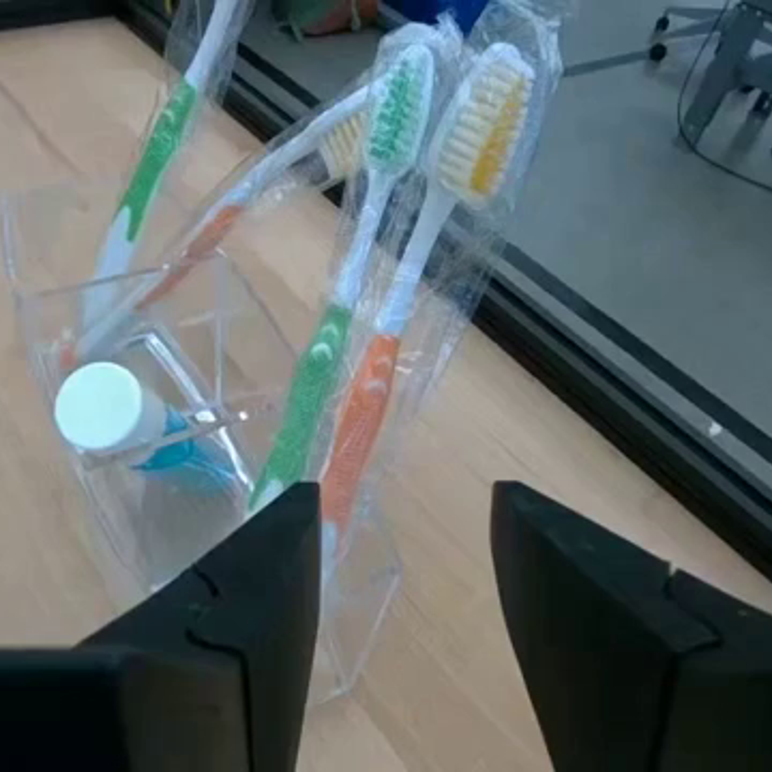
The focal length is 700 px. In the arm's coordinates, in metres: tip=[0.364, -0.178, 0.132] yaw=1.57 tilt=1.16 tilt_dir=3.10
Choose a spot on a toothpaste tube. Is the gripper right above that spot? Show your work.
Toothpaste tube: at (99, 404)
Spot straight below the gripper: below the image
Offset right in the image ~ -0.067 m
Offset up in the image ~ 0.056 m
Image right, in the arm's axes = (cos(yaw), sin(yaw)) = (cos(1.57), sin(1.57)) = (0.001, 1.000)
Image up, in the arm's axes = (-sin(yaw), cos(yaw)) = (-1.000, 0.001)
Move = offset right * image right + offset up * image up = -0.067 * (0.001, 1.000) + 0.056 * (-1.000, 0.001) = (-0.056, -0.067) m
Target = tip + move = (0.364, -0.178) + (-0.056, -0.067) = (0.308, -0.245) m
Distance to move = sqrt((-0.056)**2 + (-0.067)**2) = 0.087 m
Lined up (within 0.02 m)? 0.087 >= 0.02, so no
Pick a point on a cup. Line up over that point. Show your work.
Cup: at (185, 494)
Spot straight below the gripper: below the image
Offset right in the image ~ -0.058 m
Offset up in the image ~ 0.094 m
Image right, in the arm's axes = (cos(yaw), sin(yaw)) = (cos(1.57), sin(1.57)) = (0.001, 1.000)
Image up, in the arm's axes = (-sin(yaw), cos(yaw)) = (-1.000, 0.001)
Move = offset right * image right + offset up * image up = -0.058 * (0.001, 1.000) + 0.094 * (-1.000, 0.001) = (-0.094, -0.058) m
Target = tip + move = (0.364, -0.178) + (-0.094, -0.058) = (0.270, -0.236) m
Distance to move = sqrt((-0.094)**2 + (-0.058)**2) = 0.110 m
Already lined up (within 0.02 m)? 0.110 >= 0.02, so no
